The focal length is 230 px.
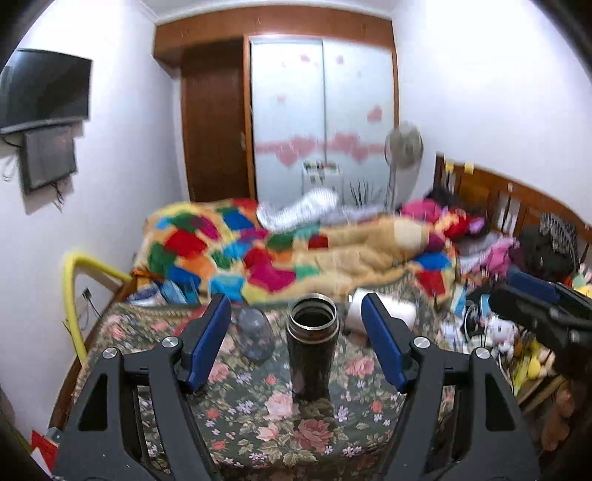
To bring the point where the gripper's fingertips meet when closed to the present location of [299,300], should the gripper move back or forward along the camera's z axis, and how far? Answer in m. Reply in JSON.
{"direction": "forward", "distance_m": 0.120}

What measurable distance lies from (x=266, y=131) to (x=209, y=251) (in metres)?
1.564

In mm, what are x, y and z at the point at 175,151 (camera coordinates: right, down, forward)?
(-1504, -1088, 2415)

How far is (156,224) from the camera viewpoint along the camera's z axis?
0.886 metres

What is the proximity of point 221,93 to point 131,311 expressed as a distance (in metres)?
2.583

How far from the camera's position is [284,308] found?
0.609 metres

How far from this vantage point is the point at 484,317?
0.554 m

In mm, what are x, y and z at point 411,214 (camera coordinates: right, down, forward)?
(744, -154, 1340)

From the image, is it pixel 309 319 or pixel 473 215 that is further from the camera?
pixel 473 215

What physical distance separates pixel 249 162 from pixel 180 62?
1.639m

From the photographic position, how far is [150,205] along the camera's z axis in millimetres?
1844

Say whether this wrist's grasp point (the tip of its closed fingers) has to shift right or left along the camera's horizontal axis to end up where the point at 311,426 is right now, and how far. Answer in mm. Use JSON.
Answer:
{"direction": "right", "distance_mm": 24}

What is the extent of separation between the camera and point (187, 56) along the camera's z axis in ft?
5.535

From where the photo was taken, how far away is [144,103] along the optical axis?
1517mm

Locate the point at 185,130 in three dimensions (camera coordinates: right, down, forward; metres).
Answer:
(-1.372, -1.340, 2.344)

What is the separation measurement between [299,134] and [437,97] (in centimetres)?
132.3

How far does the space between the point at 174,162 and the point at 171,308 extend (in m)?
2.385

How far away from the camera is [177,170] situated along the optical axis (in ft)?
8.222

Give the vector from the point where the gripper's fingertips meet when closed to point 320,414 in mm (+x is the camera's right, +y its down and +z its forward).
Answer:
(40, 248, 154)

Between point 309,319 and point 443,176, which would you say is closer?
point 309,319

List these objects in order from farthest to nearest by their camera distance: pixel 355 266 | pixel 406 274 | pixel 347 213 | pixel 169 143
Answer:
pixel 169 143 > pixel 347 213 > pixel 355 266 > pixel 406 274

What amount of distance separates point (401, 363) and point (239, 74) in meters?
2.941

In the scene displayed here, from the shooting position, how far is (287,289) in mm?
673

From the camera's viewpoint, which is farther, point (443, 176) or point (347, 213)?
point (443, 176)

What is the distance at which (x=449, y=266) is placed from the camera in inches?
28.31

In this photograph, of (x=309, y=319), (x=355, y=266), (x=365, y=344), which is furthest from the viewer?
(x=355, y=266)

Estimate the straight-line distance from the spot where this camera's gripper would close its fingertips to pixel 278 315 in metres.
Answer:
0.382
